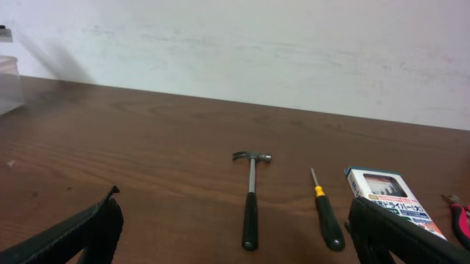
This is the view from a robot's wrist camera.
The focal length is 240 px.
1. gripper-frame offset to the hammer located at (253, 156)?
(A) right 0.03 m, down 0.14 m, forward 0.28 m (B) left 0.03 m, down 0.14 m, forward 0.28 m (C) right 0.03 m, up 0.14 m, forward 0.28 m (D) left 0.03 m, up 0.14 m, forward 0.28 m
(A)
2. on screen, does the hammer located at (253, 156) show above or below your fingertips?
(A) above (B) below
(A)
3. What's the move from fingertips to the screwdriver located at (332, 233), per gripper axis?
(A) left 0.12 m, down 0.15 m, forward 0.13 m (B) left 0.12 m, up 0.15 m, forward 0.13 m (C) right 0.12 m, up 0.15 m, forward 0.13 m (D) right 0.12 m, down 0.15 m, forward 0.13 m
(D)
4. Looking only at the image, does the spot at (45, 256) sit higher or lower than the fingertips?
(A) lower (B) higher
(A)
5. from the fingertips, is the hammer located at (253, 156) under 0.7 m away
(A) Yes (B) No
(A)
